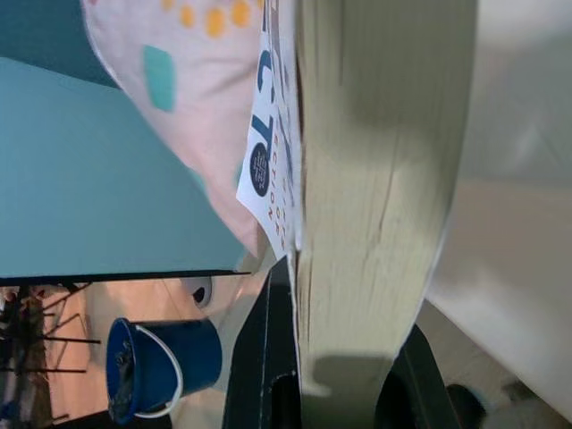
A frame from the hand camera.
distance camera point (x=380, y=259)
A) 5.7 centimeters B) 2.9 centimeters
A
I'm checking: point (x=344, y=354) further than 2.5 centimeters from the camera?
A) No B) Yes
B
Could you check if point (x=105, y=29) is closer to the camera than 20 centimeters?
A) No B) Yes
A
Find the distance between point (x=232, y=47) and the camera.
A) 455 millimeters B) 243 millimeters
B
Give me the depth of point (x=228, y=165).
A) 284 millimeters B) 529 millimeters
A
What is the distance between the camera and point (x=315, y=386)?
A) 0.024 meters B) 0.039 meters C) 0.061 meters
C
